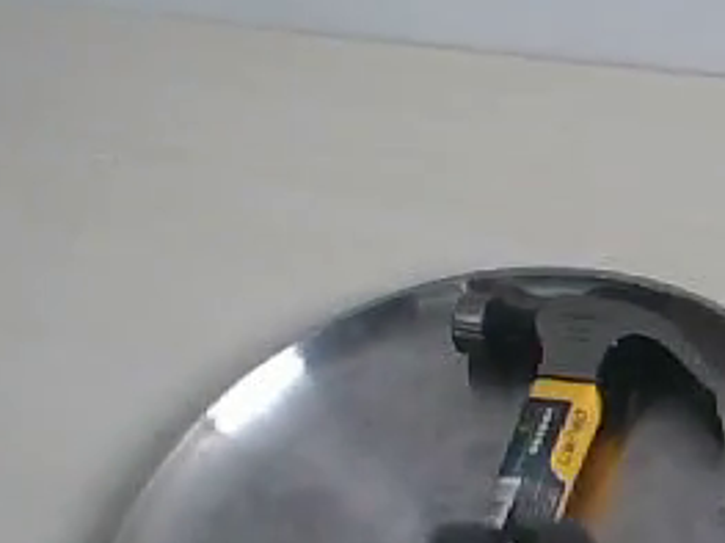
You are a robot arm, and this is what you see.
Say how far pixel (x=103, y=144) is from pixel (x=15, y=417). Give it in cm. Round it.
17 cm.
Kindly provide the distance between pixel (x=381, y=395) and pixel (x=329, y=6). Give it in cm. Round it.
25 cm.
Identify the one closer to the camera: pixel (x=15, y=417) or pixel (x=50, y=202).
Pixel (x=15, y=417).
What's the camera depth reading for pixel (x=175, y=279), in cm? Round it.
60 cm.
How far is pixel (x=329, y=6) from where the picture was taken, in cm? Round it.
69 cm.
Please report the distance between the lens and pixel (x=635, y=62). Give it in cm. Round it.
61 cm.
Check: pixel (x=103, y=144) nearer than 100 cm to camera? (Y/N)
Y.
depth of pixel (x=381, y=395)
Give it in cm. Round it.
52 cm.
